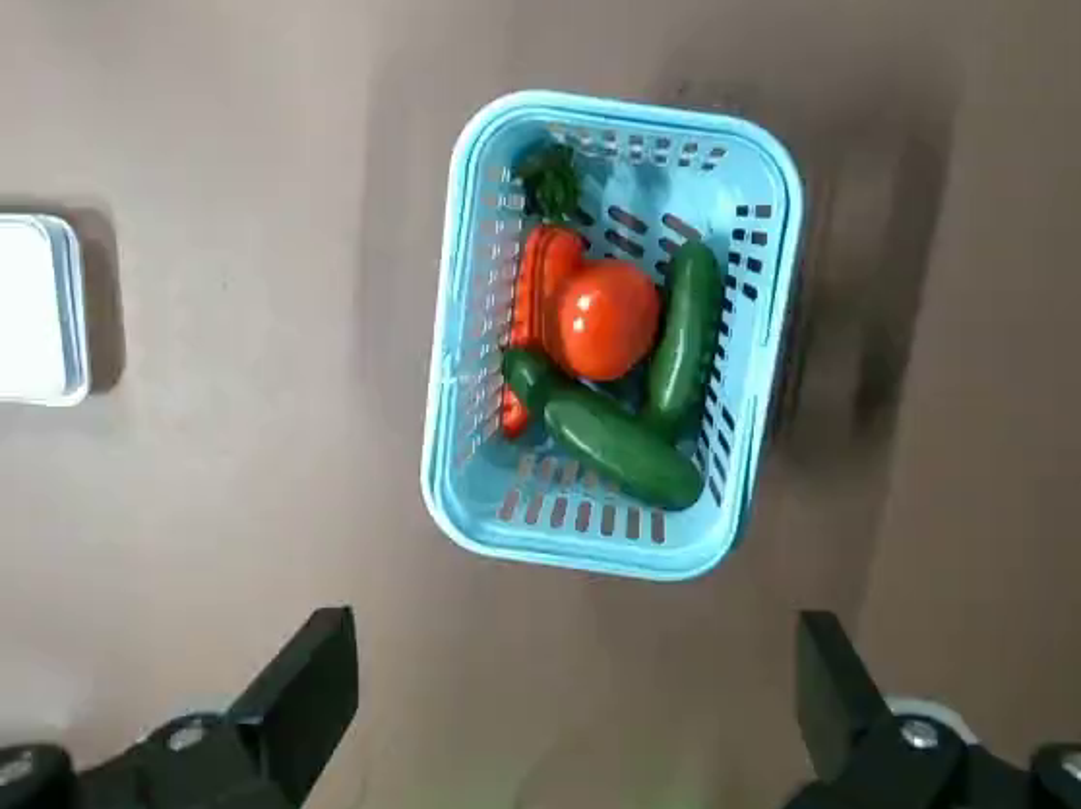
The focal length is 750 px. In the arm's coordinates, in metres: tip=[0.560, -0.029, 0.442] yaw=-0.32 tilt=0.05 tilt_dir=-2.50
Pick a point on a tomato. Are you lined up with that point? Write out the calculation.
Tomato: pixel (607, 318)
Spot straight below the gripper: (628, 348)
Error right in the picture ≈ -0.014 m
Error up in the picture ≈ 0.023 m
Picture right, in the arm's axes = (cos(yaw), sin(yaw)) = (cos(-0.32), sin(-0.32)) = (0.949, -0.315)
Picture up, in the arm's axes = (-sin(yaw), cos(yaw)) = (0.315, 0.949)
Move = error right × picture right + error up × picture up = -0.014 × (0.949, -0.315) + 0.023 × (0.315, 0.949) = (-0.006, 0.026) m
New position = tip + move = (0.560, -0.029) + (-0.006, 0.026) = (0.554, -0.003) m
Length of the move = √((-0.006)² + 0.026²) = 0.027 m
Lined up (within 0.02 m)? 0.027 ≥ 0.02, so no
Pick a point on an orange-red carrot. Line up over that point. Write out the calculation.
Orange-red carrot: pixel (535, 297)
Spot straight below the gripper: (628, 348)
Error right in the picture ≈ -0.067 m
Error up in the picture ≈ 0.035 m
Picture right, in the arm's axes = (cos(yaw), sin(yaw)) = (cos(-0.32), sin(-0.32)) = (0.949, -0.315)
Picture up, in the arm's axes = (-sin(yaw), cos(yaw)) = (0.315, 0.949)
Move = error right × picture right + error up × picture up = -0.067 × (0.949, -0.315) + 0.035 × (0.315, 0.949) = (-0.053, 0.054) m
New position = tip + move = (0.560, -0.029) + (-0.053, 0.054) = (0.507, 0.025) m
Length of the move = √((-0.053)² + 0.054²) = 0.076 m
Already lined up (within 0.02 m)? 0.076 ≥ 0.02, so no
